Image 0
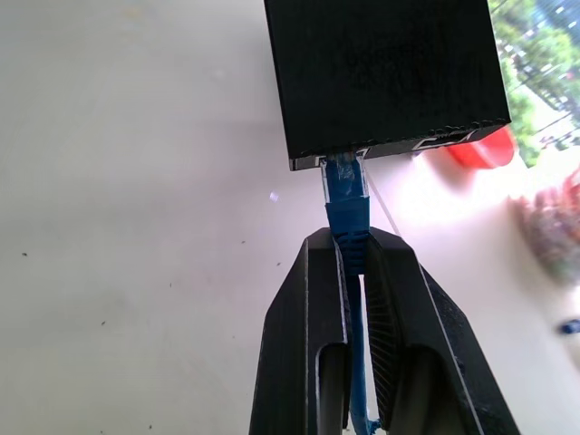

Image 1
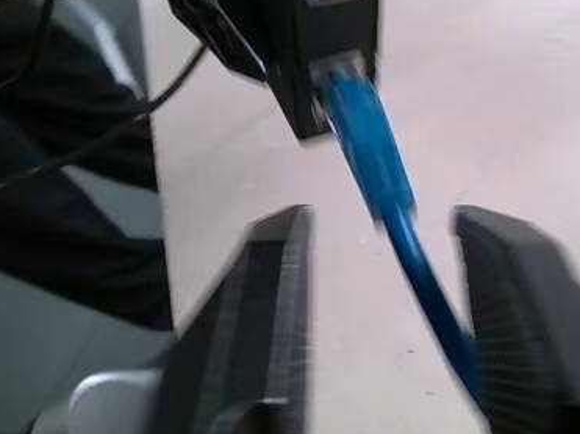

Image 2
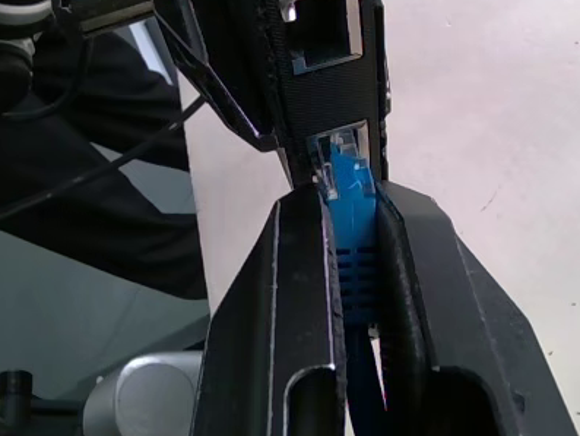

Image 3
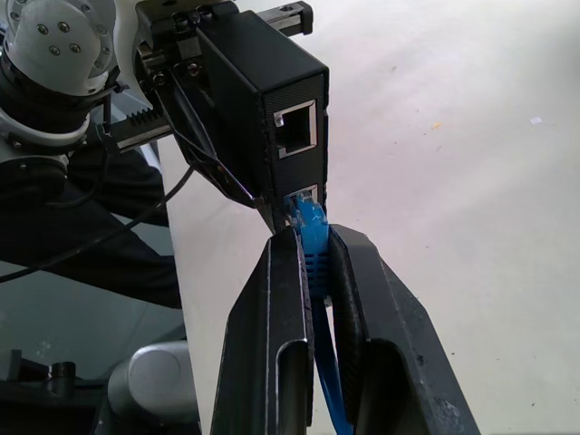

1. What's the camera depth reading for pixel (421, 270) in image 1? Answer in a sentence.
The estimated depth of pixel (421, 270) in image 1 from the camera is 8.6 cm.
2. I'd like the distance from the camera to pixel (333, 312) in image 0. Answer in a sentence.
Looking through the camera, pixel (333, 312) in image 0 is about 6.6 cm away.
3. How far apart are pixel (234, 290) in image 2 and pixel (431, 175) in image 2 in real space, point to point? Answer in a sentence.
The segment joining pixel (234, 290) in image 2 and pixel (431, 175) in image 2 has a length of 20.3 cm.
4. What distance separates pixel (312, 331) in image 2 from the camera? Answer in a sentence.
The scene depth at pixel (312, 331) in image 2 is 6.3 cm.
